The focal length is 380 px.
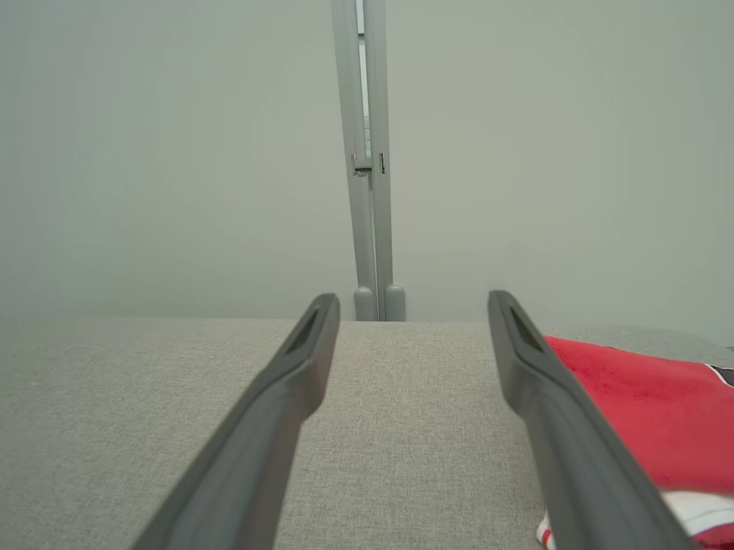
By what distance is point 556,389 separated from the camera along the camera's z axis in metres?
0.074

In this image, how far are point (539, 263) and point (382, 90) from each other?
0.381 meters

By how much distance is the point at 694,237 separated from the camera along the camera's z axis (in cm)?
56.3

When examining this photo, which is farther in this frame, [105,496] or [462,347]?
[462,347]

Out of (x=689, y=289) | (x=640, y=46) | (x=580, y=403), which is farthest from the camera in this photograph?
(x=689, y=289)

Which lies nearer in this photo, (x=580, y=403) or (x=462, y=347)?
(x=580, y=403)

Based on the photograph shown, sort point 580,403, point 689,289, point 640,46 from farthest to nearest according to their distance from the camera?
point 689,289 → point 640,46 → point 580,403

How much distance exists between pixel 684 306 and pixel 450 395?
0.581 meters

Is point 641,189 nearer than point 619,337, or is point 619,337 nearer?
point 619,337

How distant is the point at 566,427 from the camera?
0.217 ft

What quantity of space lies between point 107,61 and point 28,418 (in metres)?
0.469

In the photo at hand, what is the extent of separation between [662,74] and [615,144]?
107mm

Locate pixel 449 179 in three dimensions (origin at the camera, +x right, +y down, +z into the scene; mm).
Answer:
(132, -152, 587)

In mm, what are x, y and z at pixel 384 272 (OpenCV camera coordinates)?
(31, -4, 666)

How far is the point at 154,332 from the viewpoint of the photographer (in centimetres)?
44.4

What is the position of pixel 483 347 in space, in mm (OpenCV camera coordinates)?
(122, 76, 385)

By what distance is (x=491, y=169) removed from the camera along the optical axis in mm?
572

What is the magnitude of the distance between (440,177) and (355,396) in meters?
0.389

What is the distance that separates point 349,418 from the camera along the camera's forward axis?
30.4cm

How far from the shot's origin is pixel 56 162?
0.618 metres

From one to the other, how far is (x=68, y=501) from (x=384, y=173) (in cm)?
50.7

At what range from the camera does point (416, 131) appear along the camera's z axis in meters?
0.559

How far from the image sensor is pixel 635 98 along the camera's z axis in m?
0.497
